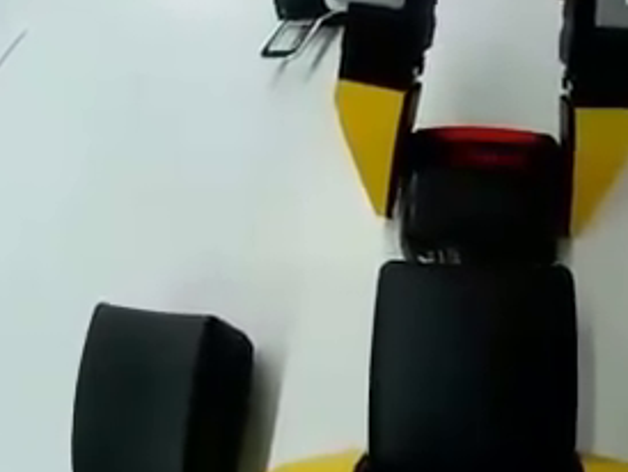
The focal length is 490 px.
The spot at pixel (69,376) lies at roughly 174 millimetres from the camera.
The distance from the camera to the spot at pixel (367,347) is 149 millimetres.
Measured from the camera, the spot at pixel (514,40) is 205 millimetres away.
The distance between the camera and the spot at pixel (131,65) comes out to 276 millimetres.
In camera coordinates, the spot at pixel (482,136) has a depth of 143 millimetres.
